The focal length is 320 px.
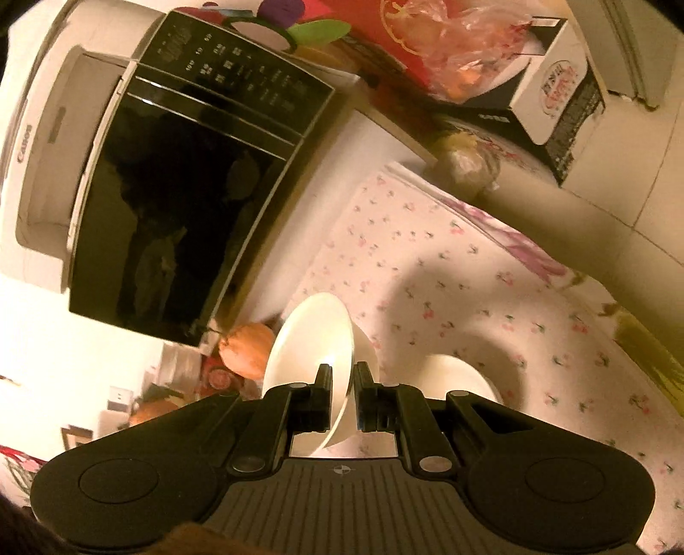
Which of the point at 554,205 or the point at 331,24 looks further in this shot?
the point at 554,205

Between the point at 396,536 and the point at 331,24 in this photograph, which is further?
the point at 331,24

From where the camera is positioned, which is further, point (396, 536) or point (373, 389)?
point (373, 389)

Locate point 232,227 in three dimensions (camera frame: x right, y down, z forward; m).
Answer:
(-0.145, -0.090, 0.392)

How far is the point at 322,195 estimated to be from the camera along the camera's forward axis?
46.5cm

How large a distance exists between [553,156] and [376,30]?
36.4 cm

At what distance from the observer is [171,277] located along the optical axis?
396 mm

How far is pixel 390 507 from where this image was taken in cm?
4.5

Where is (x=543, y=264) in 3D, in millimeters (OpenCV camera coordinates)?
(161, -26, 223)

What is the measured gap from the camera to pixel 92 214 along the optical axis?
0.30 metres

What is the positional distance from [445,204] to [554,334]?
0.18 metres

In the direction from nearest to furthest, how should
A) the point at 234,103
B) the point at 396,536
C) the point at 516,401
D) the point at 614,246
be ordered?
the point at 396,536
the point at 516,401
the point at 234,103
the point at 614,246

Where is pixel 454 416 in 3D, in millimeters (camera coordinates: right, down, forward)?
(31, 33, 81)

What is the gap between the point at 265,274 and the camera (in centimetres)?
50.6

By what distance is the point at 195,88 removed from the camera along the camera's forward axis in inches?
10.63

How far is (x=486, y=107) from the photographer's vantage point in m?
0.39

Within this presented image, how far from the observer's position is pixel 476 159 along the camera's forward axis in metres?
0.57

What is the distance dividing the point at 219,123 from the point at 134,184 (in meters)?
0.12

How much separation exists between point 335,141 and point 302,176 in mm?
71

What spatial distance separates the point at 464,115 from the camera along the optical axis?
467 mm

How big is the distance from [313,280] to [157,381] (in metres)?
0.31

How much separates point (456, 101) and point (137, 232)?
0.52m

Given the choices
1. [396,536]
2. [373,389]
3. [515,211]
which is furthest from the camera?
[515,211]
